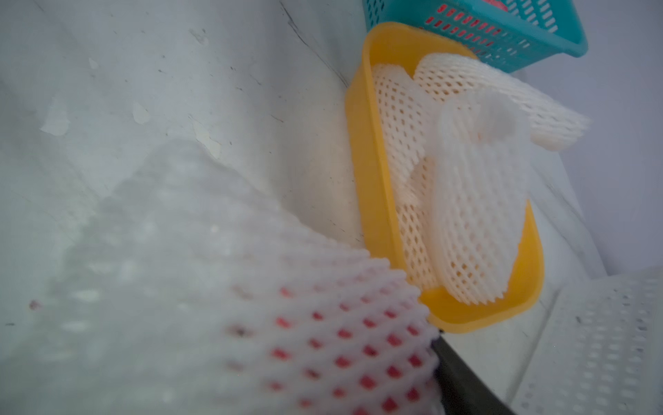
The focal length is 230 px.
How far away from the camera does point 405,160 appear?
15.6 cm

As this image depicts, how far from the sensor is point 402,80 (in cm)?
19.9

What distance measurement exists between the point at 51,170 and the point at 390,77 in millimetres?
252

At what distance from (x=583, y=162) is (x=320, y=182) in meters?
0.48

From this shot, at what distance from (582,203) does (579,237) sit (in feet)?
0.26

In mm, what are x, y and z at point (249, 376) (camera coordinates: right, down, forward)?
(-17, 36, 51)

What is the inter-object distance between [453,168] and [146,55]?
24.0 cm

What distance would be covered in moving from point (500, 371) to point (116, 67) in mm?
442

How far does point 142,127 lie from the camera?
17.4 centimetres

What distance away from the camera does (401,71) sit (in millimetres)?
217

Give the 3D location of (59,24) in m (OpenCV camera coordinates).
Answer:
(-0.196, -0.121, 0.169)

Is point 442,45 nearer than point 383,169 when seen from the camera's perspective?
No

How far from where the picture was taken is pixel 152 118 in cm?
17.9

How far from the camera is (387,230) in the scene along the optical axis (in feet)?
0.55

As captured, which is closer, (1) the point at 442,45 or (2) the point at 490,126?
(2) the point at 490,126

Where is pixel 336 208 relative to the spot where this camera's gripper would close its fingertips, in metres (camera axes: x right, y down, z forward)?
(0.008, -0.046, 0.124)

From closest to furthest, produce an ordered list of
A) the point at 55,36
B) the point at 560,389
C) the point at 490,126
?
the point at 490,126
the point at 55,36
the point at 560,389

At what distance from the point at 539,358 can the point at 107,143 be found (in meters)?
0.44

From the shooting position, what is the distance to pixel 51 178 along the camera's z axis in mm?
149

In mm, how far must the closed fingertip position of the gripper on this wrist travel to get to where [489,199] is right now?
100

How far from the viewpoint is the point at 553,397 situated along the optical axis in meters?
0.21

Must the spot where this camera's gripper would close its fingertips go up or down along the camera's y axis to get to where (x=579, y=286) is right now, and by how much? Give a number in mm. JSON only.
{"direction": "down", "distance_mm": 47}

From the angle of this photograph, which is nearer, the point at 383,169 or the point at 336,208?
the point at 383,169

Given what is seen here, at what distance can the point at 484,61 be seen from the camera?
0.28 metres

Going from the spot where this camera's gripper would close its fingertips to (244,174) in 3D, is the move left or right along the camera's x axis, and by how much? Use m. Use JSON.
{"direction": "left", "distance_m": 0.070}

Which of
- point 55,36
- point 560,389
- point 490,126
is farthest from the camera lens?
point 560,389

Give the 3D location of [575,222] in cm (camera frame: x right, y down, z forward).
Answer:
(39.6, 3.0, 37.0)
